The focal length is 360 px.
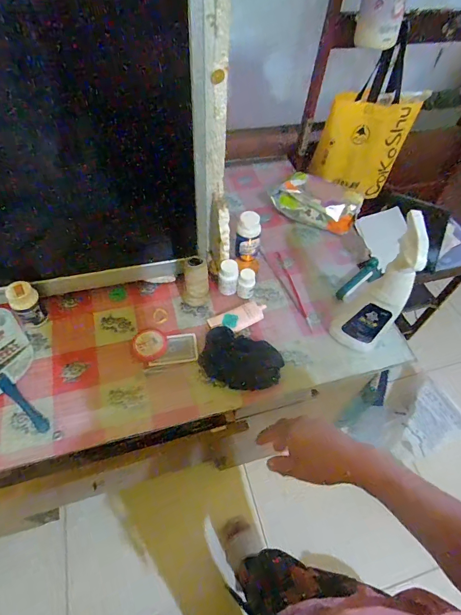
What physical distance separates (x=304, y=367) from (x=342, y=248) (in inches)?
13.74

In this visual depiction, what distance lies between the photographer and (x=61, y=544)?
45.60 inches

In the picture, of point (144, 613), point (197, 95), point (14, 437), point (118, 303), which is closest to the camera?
point (197, 95)

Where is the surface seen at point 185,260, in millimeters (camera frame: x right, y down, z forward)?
(-80, -85, 644)

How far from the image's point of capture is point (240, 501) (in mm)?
1253

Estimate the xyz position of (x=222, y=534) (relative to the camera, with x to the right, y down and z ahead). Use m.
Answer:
(-0.026, 0.764, 1.211)

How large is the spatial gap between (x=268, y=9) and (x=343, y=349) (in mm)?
811

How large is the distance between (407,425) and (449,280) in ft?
1.95

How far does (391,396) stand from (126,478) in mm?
1131

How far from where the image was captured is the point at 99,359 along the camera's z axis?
24.94 inches

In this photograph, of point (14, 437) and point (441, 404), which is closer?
point (14, 437)

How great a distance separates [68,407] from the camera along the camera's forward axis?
0.58 metres

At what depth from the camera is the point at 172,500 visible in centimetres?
125.0

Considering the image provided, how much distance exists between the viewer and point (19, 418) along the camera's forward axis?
560 mm

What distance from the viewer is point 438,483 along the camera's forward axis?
1.34 m

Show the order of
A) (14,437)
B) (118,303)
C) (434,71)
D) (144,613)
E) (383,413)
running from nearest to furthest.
(14,437) → (118,303) → (434,71) → (144,613) → (383,413)

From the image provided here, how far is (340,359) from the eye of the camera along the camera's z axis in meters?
0.66

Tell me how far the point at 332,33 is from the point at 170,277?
64.4 centimetres

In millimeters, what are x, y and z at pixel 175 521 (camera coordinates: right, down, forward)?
(-186, 730, 1227)

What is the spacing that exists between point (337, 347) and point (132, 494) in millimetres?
982

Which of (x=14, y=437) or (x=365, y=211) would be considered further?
(x=365, y=211)

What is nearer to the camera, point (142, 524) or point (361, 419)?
point (142, 524)

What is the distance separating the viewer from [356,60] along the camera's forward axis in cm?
90.1
